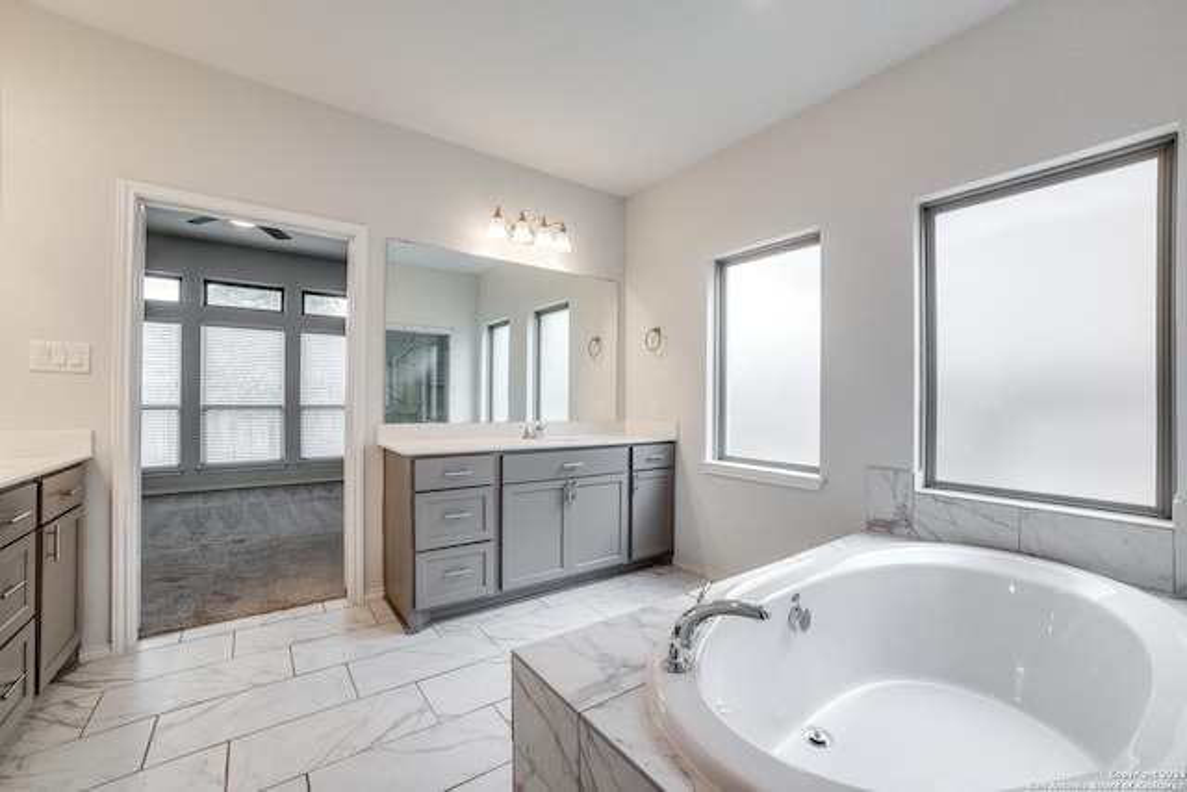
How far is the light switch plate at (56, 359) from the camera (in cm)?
196.4
